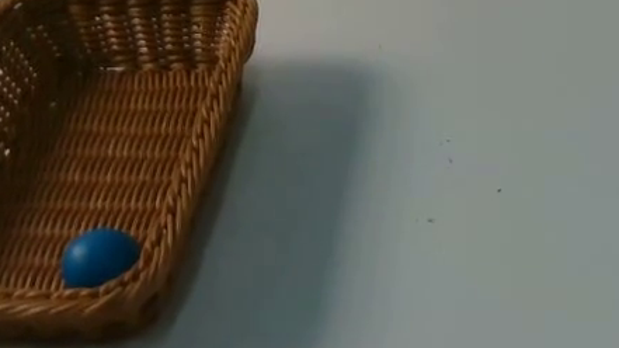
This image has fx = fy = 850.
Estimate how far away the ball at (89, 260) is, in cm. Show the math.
Actual size ≈ 4.3 cm
Opposite edges: (62, 274), (133, 238)
Size in the image = √((133 - 62)² + (274 - 238)²) = 80 px
Depth = focal length × actual size / size in the image = 850 × 4.3 / 80 = 45.7 cm
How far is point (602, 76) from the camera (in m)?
0.611
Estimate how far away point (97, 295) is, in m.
0.436
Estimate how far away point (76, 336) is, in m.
0.481
